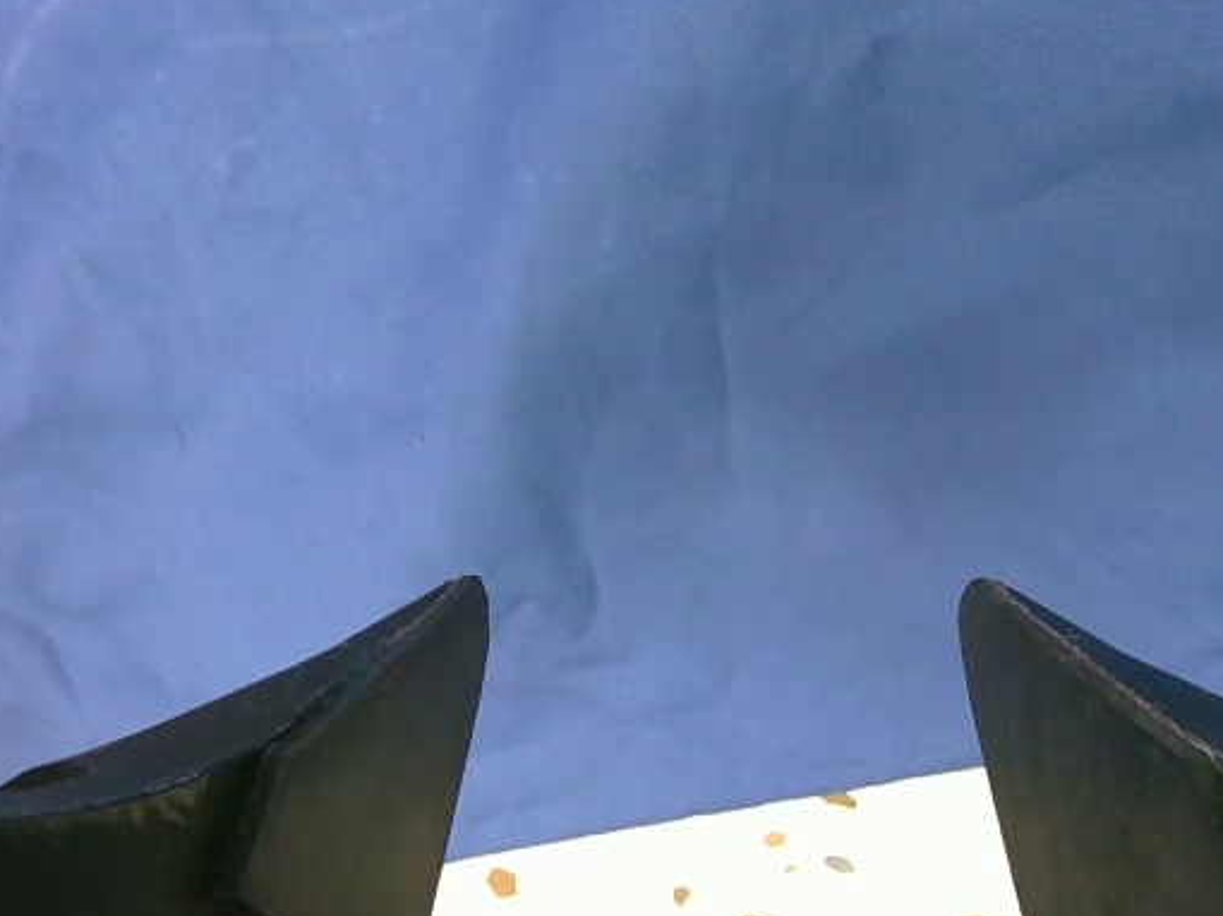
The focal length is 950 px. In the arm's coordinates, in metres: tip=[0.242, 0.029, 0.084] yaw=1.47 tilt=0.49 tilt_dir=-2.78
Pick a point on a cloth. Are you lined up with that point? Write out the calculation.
Cloth: at (730, 276)
Spot straight below the gripper: (796, 435)
Offset right in the picture ~ -0.015 m
Offset up in the picture ~ 0.036 m
Picture right, in the arm's axes = (cos(yaw), sin(yaw)) = (cos(1.47), sin(1.47)) = (0.101, 0.995)
Picture up, in the arm's axes = (-sin(yaw), cos(yaw)) = (-0.995, 0.101)
Move = offset right * picture right + offset up * picture up = -0.015 * (0.101, 0.995) + 0.036 * (-0.995, 0.101) = (-0.037, -0.011) m
Target = tip + move = (0.242, 0.029) + (-0.037, -0.011) = (0.205, 0.018) m
Length of the move = sqrt((-0.037)**2 + (-0.011)**2) = 0.039 m
Lined up (within 0.02 m)? 0.039 >= 0.02, so no
